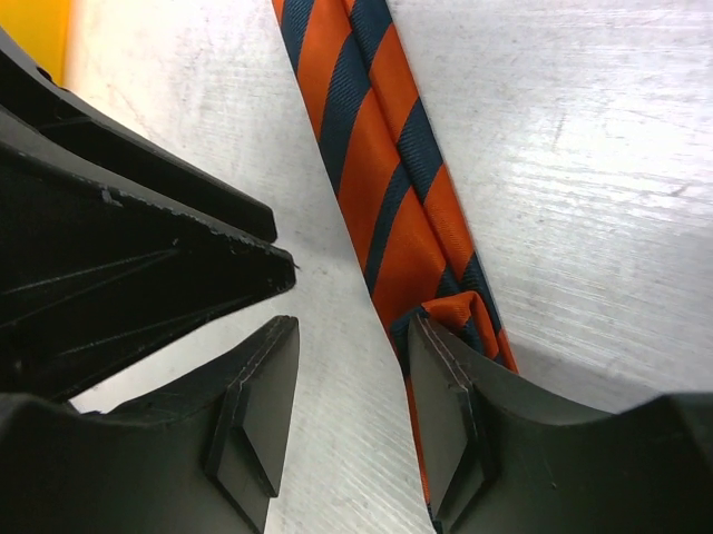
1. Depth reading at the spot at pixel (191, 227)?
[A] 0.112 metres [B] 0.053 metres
[A] 0.112 metres
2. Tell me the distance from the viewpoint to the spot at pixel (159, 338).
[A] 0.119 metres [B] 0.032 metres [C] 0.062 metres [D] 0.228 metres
[A] 0.119 metres
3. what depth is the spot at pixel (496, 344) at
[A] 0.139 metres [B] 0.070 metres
[A] 0.139 metres
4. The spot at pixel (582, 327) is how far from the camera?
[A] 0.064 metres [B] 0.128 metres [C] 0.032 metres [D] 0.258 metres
[B] 0.128 metres
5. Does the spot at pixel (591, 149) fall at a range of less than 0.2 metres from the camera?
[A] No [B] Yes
[B] Yes
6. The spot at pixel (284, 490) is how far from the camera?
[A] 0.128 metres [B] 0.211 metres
[B] 0.211 metres
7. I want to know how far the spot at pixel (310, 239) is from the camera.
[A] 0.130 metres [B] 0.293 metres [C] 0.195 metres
[C] 0.195 metres
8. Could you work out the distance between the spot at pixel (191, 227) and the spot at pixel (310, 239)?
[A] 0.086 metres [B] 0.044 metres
[A] 0.086 metres
